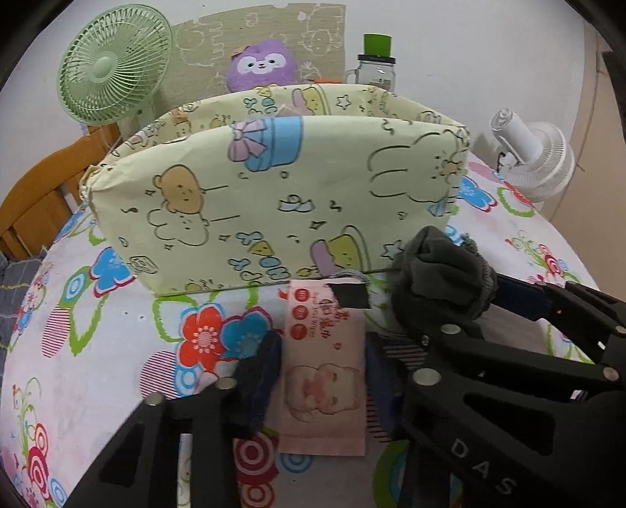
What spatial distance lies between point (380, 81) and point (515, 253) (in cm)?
37.8

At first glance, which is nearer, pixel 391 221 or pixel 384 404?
pixel 384 404

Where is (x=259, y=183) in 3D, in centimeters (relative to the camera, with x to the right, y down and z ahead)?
(-2.1, -2.9, 9.6)

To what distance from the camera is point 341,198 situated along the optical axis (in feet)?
0.350

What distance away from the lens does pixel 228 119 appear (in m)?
0.196

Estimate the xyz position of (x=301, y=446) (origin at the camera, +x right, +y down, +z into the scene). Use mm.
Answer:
(-6, 85, 85)

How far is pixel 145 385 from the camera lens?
0.339 ft

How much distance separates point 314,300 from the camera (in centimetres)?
12.7

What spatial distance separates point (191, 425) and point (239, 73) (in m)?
0.500

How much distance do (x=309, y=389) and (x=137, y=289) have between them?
0.147m

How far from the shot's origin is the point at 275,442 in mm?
88

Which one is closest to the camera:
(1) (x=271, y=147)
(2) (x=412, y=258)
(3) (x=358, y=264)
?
(1) (x=271, y=147)

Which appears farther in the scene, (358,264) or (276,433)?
(358,264)

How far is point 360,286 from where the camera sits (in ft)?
0.430

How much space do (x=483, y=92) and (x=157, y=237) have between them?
84.5 cm

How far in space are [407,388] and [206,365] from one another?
106 mm

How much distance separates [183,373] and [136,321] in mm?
58

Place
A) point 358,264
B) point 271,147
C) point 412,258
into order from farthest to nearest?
point 358,264
point 412,258
point 271,147

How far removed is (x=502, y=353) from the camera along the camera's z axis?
0.053 metres

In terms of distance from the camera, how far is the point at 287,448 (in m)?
0.085

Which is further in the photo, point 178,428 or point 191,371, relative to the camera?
point 191,371

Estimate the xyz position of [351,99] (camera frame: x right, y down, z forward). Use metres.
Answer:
(0.035, -0.146, 0.197)

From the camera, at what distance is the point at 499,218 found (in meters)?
0.203
